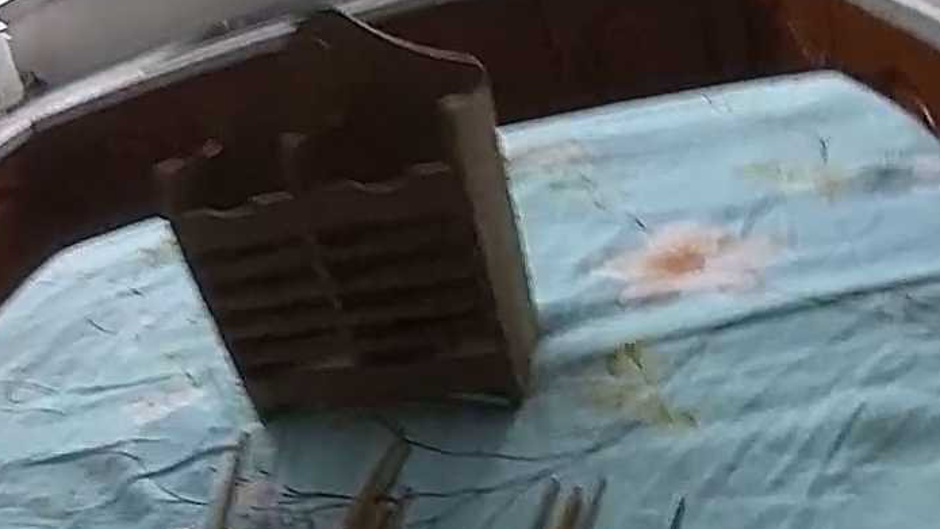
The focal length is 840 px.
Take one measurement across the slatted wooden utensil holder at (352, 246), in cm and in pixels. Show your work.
Physical size ≈ 18.4 cm
Edge pixels: (300, 26), (378, 405)
Apparent size = √((378 − 300)² + (405 − 26)²) = 387 px
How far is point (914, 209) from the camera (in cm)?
44.2
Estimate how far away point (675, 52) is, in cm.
139.3
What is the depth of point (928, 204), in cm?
44.0
